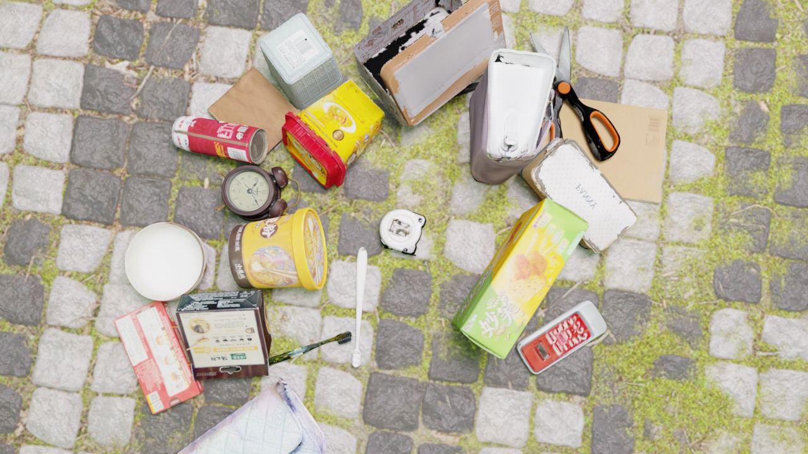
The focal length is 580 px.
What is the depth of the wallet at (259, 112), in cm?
89.1
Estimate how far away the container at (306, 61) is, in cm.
85.1
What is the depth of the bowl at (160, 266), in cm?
85.0
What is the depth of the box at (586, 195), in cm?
84.9
